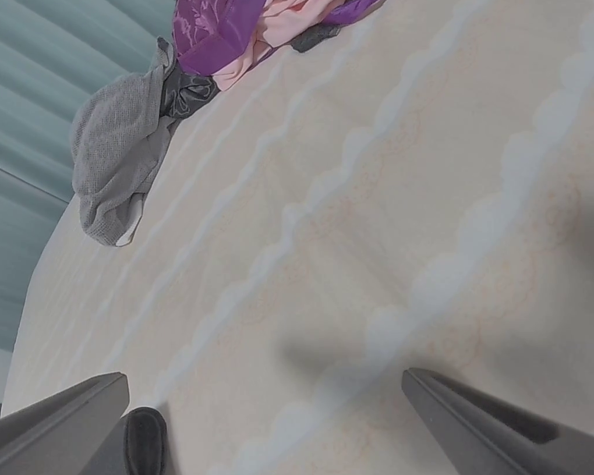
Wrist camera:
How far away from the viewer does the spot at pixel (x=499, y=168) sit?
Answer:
approximately 10.4 centimetres
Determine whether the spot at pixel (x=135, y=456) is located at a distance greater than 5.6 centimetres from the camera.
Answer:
yes
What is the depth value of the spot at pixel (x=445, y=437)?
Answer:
approximately 7.0 centimetres
